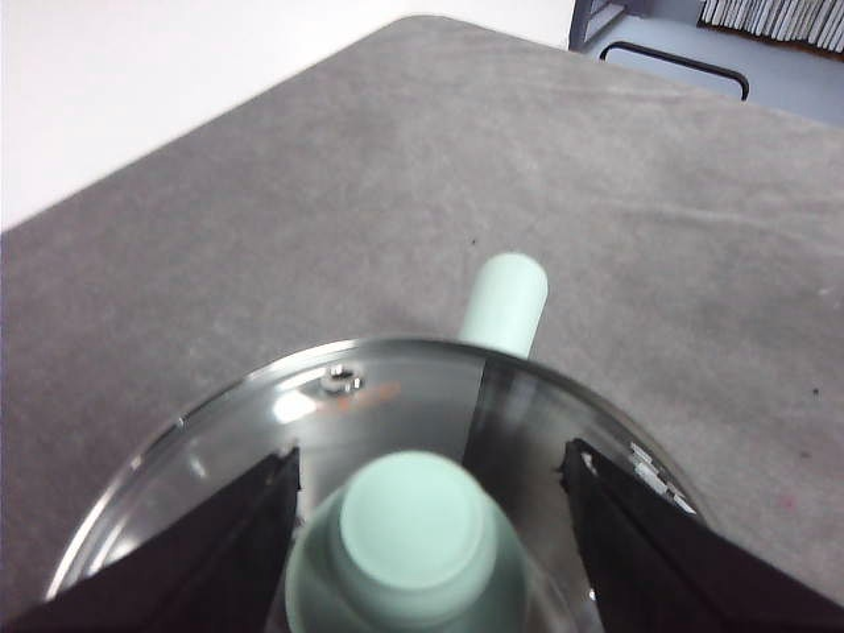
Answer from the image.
In the direction the gripper is pointing, how far off is the lid at pixel (352, 402)?
Around 6.5cm forward.
